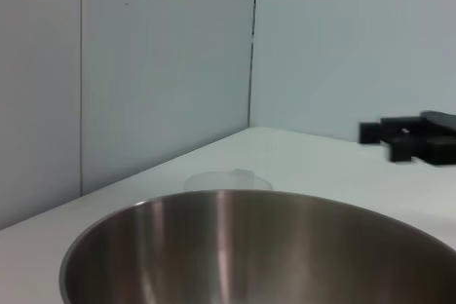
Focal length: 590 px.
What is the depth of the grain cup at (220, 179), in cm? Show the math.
Actual size ≈ 9.5 cm
Edges: (185, 180), (263, 179)
Size in the image = √((263 - 185)² + (180 - 179)²) = 78 px
Depth = focal length × actual size / size in the image = 590 × 9.5 / 78 = 71.9 cm
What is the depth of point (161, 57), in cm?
76.2
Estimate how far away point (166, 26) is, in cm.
75.9
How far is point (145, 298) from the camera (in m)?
0.383
